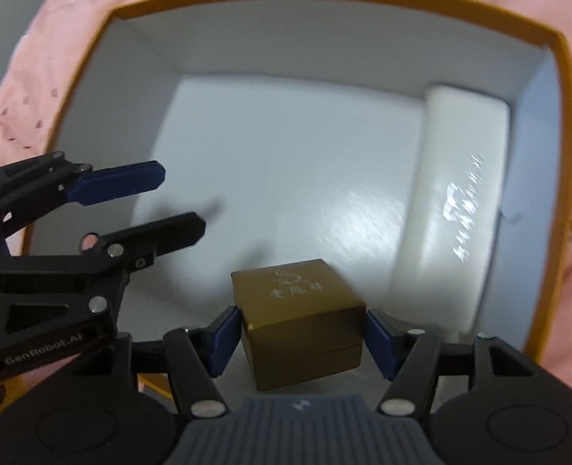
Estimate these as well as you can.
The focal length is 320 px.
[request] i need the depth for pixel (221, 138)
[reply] around 9.6 inches
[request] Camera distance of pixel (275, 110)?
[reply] around 8.8 inches
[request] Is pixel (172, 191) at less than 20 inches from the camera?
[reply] yes
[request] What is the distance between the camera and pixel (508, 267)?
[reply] around 5.1 inches
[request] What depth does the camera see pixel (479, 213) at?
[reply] around 5.7 inches
